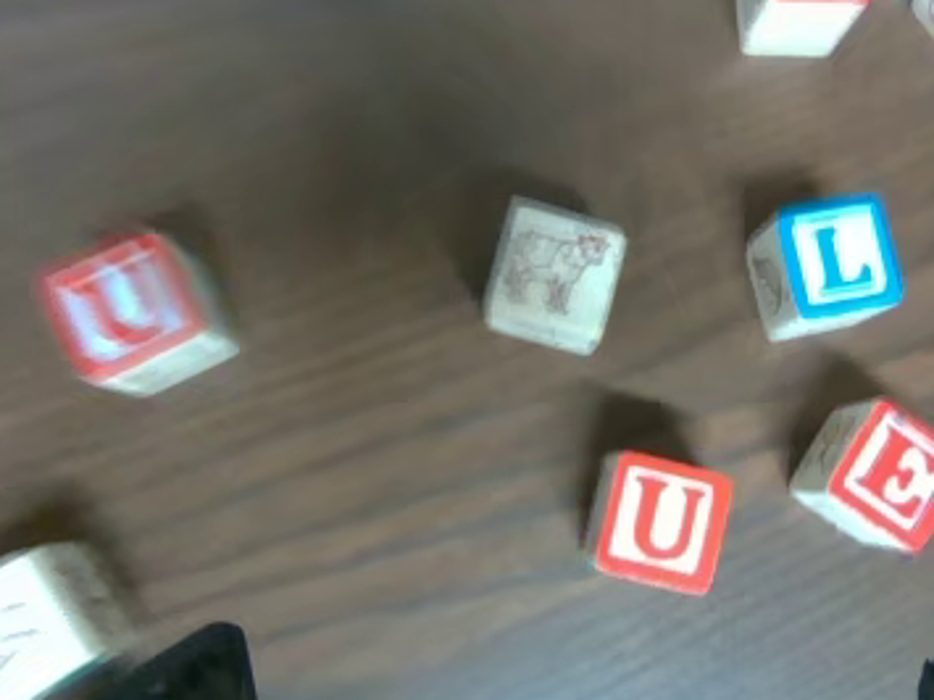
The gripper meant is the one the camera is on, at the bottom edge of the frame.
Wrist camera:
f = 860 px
1. Tell the distance of the fingers tips to the cube at 824,269.
162 mm.
2. Could you tell me how far to the left or right the red-lettered block at 661,503 is from the fingers?
Right by 20 mm.
3. How far in the gripper's pointing direction does the red-lettered block at 661,503 lie beyond the fingertips?
109 mm.
